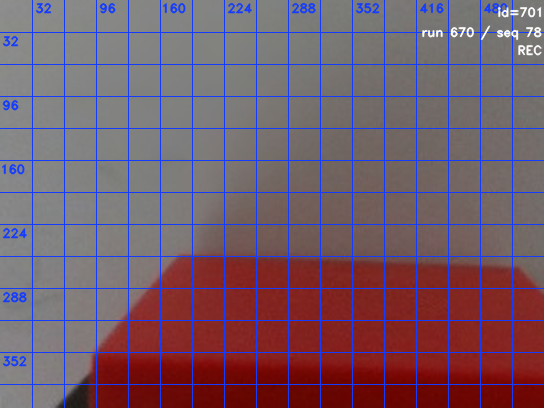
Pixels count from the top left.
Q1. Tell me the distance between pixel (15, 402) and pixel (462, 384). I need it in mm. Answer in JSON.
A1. {"estimate_mm": 92}

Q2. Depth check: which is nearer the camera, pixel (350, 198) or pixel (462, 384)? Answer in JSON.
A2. {"estimate": "pixel (462, 384)"}

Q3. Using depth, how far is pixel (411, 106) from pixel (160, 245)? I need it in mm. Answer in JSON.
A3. {"estimate_mm": 47}

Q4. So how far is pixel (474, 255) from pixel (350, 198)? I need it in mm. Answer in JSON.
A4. {"estimate_mm": 22}

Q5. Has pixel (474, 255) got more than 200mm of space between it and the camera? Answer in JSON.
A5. {"estimate": false}

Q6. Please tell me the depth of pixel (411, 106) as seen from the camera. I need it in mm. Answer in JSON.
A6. {"estimate_mm": 148}

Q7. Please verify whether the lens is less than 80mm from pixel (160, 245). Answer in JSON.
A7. {"estimate": false}

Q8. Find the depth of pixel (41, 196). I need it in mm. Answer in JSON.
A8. {"estimate_mm": 153}

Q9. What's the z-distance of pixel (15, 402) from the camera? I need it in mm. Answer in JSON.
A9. {"estimate_mm": 156}

